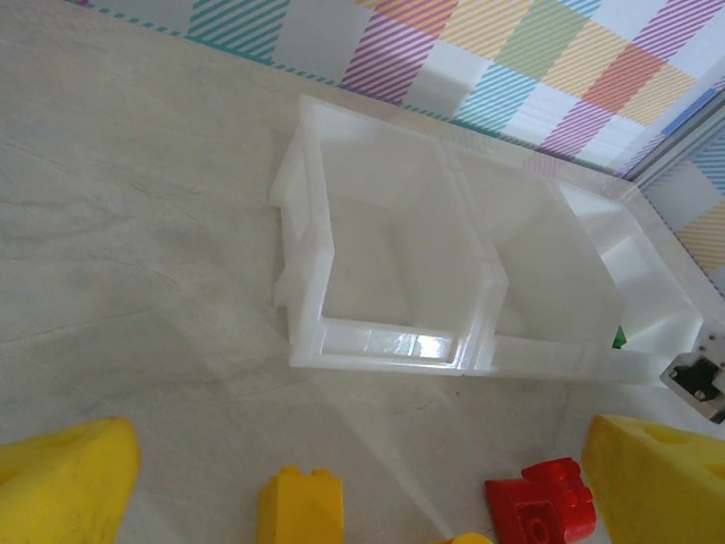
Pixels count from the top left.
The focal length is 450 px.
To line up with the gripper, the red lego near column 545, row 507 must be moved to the left in this image.
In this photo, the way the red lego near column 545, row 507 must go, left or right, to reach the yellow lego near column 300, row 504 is left.
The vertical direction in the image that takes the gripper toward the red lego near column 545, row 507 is down.
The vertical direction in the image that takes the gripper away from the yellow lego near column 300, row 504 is up.
